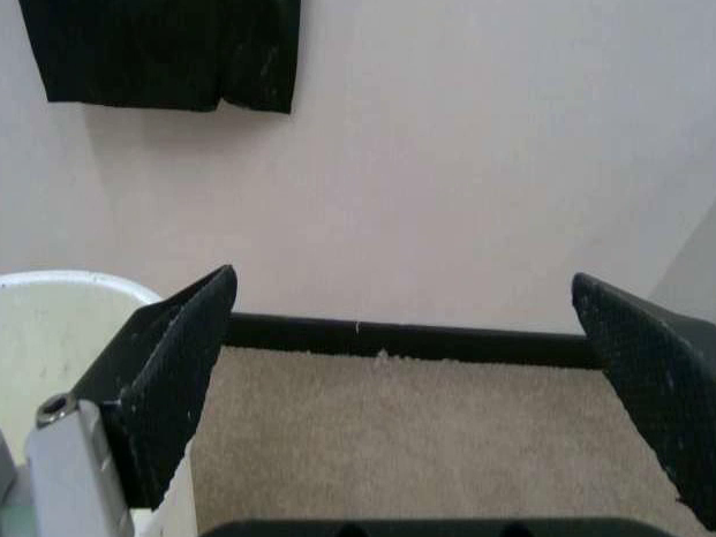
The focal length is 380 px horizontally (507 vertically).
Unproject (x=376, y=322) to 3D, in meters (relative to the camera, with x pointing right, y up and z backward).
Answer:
(0.031, -0.069, -0.650)

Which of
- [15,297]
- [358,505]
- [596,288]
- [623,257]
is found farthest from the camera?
[623,257]

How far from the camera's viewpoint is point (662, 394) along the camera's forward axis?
0.082 meters

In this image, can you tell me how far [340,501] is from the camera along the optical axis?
1.575 feet

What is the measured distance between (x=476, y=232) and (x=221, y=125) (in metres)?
0.399

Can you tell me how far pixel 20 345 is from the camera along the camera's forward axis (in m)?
0.289

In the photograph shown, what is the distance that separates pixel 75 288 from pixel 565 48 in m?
0.580

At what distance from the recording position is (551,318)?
2.121 feet

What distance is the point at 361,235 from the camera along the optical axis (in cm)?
58.9

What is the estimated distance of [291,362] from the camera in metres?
0.644

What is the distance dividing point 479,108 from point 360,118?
0.165 metres

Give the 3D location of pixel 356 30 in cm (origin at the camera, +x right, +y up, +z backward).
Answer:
(-0.2, 23.2, -48.2)

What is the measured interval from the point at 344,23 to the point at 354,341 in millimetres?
375

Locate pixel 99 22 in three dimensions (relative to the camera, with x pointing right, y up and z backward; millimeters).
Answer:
(-296, 212, -423)

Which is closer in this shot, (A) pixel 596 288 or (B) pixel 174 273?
(A) pixel 596 288

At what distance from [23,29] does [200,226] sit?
282 millimetres

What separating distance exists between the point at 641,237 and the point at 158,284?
0.788 m

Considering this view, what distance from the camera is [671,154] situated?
0.538m

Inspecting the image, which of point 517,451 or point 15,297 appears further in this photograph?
point 517,451

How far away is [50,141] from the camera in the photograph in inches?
21.07

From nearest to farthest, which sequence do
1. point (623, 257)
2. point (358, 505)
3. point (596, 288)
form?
point (596, 288)
point (358, 505)
point (623, 257)

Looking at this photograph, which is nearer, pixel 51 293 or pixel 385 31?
pixel 51 293

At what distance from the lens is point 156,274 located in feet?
2.024
